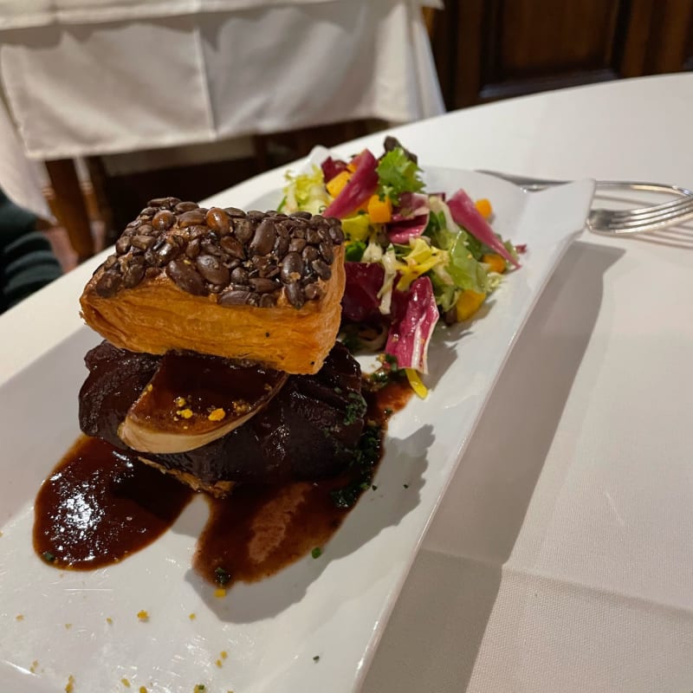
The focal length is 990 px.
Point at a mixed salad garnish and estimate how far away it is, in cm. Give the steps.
Pixel: (402, 251)
Edge pixels: (342, 160), (449, 324)
Span in pixels = √((449 - 342)² + (324 - 160)²) = 196 px
Actual span ≈ 8.2 cm
Depth = focal length × actual span / span in pixels = 990 × 8.2 / 196 = 41.4 cm
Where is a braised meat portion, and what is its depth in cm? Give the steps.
Pixel: (256, 443)
Edge pixels: (80, 404), (360, 433)
Span in pixels = √((360 - 80)² + (433 - 404)²) = 281 px
Actual span ≈ 9.4 cm
Depth = focal length × actual span / span in pixels = 990 × 9.4 / 281 = 33.1 cm
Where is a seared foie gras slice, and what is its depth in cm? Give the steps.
Pixel: (196, 403)
Edge pixels: (118, 432), (281, 372)
Span in pixels = √((281 - 118)² + (432 - 372)²) = 174 px
Actual span ≈ 5.5 cm
Depth = focal length × actual span / span in pixels = 990 × 5.5 / 174 = 31.3 cm
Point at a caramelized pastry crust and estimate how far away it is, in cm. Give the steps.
Pixel: (223, 286)
Edge pixels: (88, 283), (343, 288)
Span in pixels = √((343 - 88)² + (288 - 283)²) = 255 px
Actual span ≈ 7.9 cm
Depth = focal length × actual span / span in pixels = 990 × 7.9 / 255 = 30.7 cm
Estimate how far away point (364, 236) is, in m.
0.42
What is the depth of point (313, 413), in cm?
32.8
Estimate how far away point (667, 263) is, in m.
0.42
